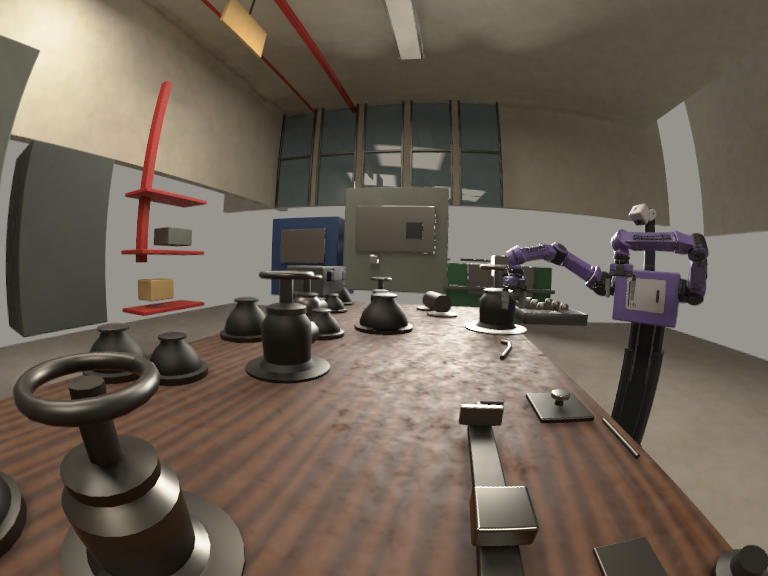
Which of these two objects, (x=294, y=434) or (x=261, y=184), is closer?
(x=294, y=434)

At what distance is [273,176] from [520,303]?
7.338 m

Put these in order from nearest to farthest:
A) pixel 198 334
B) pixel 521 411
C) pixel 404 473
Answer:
pixel 404 473 < pixel 521 411 < pixel 198 334

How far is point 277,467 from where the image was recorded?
0.472 meters

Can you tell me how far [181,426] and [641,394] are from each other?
1.919 meters

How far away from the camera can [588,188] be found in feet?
19.822

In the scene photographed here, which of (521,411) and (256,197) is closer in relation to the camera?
(521,411)

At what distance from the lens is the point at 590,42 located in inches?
132.07

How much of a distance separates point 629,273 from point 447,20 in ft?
16.458

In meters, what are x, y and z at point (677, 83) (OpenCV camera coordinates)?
(5.847, -4.074, 3.331)

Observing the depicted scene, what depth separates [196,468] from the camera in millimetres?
420

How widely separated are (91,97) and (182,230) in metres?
2.352

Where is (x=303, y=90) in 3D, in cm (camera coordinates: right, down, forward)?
(-183.9, -451.3, 607.7)

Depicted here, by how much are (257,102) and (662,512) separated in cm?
806.5

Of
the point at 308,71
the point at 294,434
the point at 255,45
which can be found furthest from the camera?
the point at 308,71

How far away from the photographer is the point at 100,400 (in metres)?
0.163

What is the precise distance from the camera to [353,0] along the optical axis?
3291 millimetres

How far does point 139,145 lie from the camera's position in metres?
3.252

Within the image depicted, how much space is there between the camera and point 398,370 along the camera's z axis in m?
1.048

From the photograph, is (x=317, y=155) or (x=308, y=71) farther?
(x=317, y=155)

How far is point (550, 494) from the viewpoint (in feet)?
1.269

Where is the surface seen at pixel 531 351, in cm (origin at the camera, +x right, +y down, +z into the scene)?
(65.5, 28.2, 127.9)

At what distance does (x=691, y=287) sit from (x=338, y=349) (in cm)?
155.9
